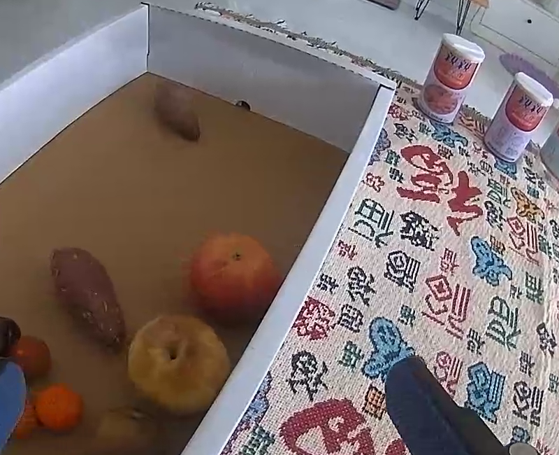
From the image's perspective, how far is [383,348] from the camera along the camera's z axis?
13.51 inches

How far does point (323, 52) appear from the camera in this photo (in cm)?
43.1

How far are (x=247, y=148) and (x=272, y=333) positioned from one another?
0.894ft

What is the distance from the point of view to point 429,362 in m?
0.343

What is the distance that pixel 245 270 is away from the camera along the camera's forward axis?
0.295m

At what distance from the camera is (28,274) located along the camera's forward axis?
1.009 feet

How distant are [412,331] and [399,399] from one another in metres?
0.275

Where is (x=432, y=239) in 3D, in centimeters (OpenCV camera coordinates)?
(16.3, 1.2, 43.4)

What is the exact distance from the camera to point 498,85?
1948 millimetres

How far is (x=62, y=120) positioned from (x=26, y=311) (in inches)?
8.76

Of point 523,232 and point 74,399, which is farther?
point 523,232

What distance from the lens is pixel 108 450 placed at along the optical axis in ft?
0.715

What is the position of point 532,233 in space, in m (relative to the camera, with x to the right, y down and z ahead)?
(0.327, 0.006, 0.483)

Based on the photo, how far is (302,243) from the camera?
390 mm

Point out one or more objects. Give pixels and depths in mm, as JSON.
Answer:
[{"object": "patterned cloth", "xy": [511, 316], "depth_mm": 393}]

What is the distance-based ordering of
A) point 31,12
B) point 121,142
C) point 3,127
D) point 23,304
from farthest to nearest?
point 31,12 > point 121,142 > point 3,127 > point 23,304

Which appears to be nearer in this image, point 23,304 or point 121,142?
point 23,304

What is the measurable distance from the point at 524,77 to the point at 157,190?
50.4cm
